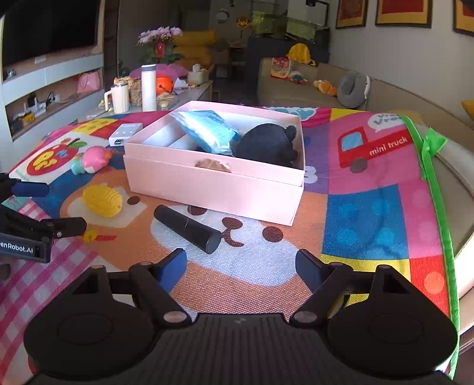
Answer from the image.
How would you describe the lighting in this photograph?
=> The scene is brightly and fairly evenly lit.
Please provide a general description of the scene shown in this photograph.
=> A table with a brightly coloured, patterned covering holds an open box and several small objects, with black gripper parts visible at the edges of the view. Behind the table are a sofa, a vase of flowers and windows in what appears to be a living room.
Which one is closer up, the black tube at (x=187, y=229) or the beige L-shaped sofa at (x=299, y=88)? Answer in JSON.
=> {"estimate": "black tube"}
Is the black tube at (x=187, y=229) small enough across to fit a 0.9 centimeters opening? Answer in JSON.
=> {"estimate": false}
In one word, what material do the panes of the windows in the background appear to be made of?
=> Glass
